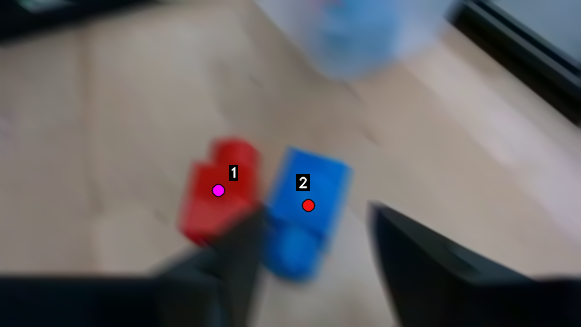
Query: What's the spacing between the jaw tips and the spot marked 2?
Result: About 2.8 centimeters from the spot marked 2.
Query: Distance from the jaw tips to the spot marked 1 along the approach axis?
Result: 3.4 centimeters more.
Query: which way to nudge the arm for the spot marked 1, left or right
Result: Left, judging by the image.
